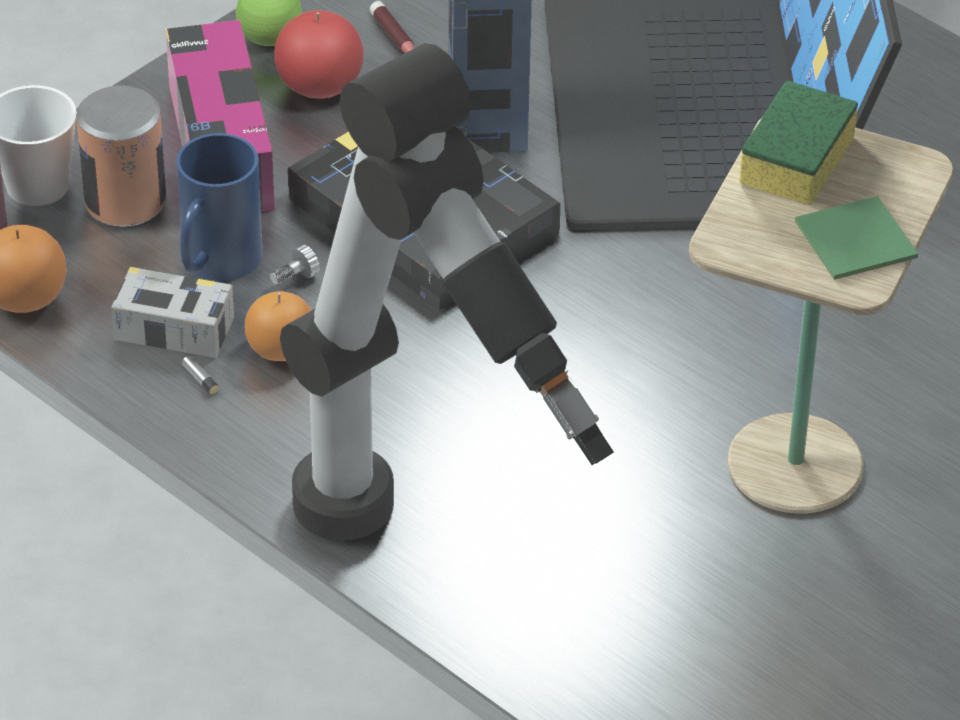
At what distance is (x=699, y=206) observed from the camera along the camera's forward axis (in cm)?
306.8

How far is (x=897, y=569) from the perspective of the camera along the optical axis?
276.8 cm

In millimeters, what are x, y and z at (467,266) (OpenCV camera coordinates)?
(-9, -67, 2422)

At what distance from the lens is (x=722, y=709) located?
8.727 ft

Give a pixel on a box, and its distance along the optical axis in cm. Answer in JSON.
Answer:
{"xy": [173, 312], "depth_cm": 292.0}

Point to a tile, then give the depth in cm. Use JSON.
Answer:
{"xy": [856, 237], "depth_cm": 261.5}

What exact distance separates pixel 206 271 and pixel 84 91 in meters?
1.581

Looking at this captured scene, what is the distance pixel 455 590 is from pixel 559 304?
1.151ft

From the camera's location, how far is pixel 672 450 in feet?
9.394

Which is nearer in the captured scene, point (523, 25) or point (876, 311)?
point (876, 311)

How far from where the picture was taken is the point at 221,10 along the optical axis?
15.289 feet

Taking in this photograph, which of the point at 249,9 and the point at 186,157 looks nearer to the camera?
the point at 186,157

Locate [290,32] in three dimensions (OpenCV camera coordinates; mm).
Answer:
(-176, -304, 3149)

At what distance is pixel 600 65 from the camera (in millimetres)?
3211

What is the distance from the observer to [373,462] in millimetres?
2801

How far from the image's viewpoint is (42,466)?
4.033 m

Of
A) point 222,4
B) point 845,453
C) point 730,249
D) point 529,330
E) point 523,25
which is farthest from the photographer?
point 222,4

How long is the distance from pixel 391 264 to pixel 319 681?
1.305m

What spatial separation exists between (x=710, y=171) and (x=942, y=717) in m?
0.652
